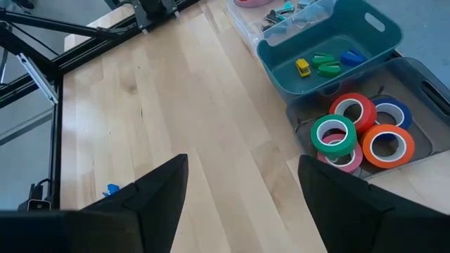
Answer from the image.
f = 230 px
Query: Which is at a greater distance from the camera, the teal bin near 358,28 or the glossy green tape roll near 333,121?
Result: the teal bin
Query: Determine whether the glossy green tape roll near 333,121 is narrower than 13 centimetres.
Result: yes
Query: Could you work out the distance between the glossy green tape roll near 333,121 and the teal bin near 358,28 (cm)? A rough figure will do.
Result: ~21 centimetres
